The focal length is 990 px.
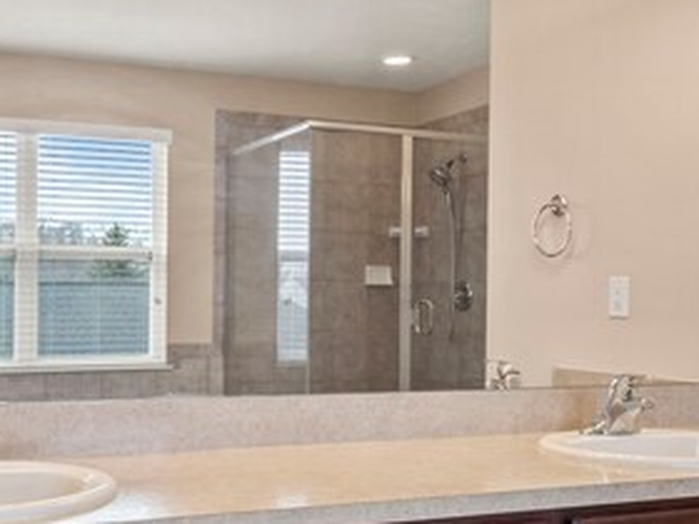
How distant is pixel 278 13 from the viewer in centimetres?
214

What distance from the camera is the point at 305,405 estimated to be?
207 centimetres

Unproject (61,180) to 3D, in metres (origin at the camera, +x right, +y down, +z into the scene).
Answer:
(-0.56, -0.16, 1.89)

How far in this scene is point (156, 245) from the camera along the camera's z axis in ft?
6.40

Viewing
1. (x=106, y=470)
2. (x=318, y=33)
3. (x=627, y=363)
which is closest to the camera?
(x=106, y=470)

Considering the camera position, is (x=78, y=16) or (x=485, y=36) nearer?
(x=78, y=16)

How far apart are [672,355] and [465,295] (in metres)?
0.67

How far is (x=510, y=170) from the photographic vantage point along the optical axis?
2.43m

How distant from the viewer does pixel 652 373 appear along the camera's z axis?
260cm

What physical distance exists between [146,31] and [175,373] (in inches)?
27.0

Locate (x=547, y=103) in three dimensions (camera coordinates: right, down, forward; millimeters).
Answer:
(482, -384, 2509)

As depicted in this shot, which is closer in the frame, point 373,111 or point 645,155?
point 373,111

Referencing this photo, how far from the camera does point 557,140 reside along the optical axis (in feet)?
8.34

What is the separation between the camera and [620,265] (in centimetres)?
261

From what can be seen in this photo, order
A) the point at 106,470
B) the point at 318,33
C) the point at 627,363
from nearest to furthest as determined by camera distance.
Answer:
the point at 106,470 < the point at 318,33 < the point at 627,363

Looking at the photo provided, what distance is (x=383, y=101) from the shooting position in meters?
2.22

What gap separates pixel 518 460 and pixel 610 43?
1.22 metres

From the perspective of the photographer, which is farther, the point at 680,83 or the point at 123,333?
the point at 680,83

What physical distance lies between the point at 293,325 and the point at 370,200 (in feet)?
1.10

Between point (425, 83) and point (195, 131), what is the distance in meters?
0.56

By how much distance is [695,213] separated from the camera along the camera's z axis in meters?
2.64

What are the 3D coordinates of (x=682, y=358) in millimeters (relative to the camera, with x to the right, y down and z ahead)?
(855, 252, 2615)

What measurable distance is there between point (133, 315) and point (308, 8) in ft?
2.54
